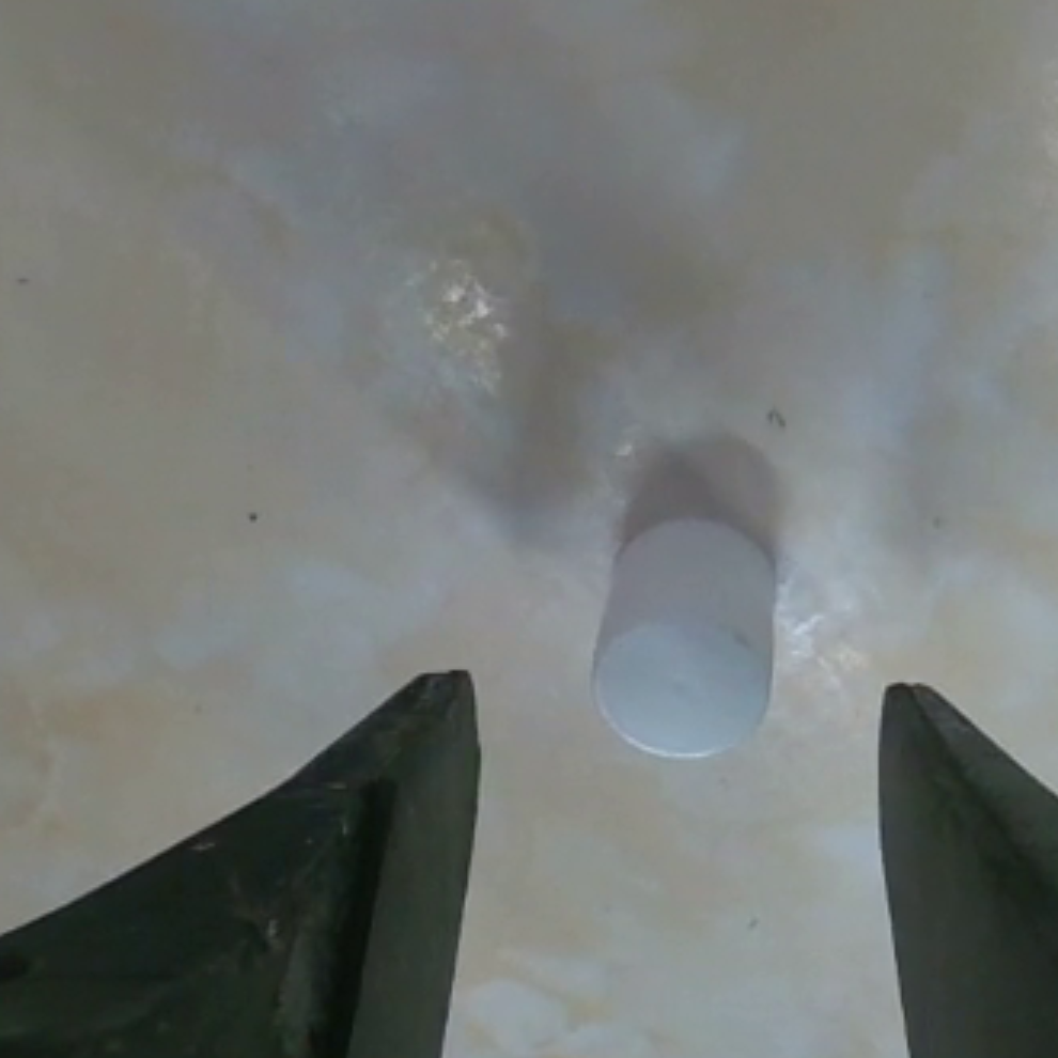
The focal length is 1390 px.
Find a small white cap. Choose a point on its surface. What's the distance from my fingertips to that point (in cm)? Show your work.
Where the fingertips would meet: at (667, 722), depth ≈ 14.9 cm
Small white cap: at (687, 639), depth ≈ 14.8 cm
Ahead = object depth - fingertip depth = 14.8 - 14.9 = -0.1 cm
Right of the fingertips ≈ 0.2 cm
Down from the fingertips ≈ -0.9 cm
Straight-line distance = √(ahead² + right² + down²) = √((-0.1)² + 0.2² + (-0.9)²) = 0.9 cm
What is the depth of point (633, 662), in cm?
15.0
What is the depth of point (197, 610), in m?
0.176
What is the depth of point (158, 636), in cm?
17.9
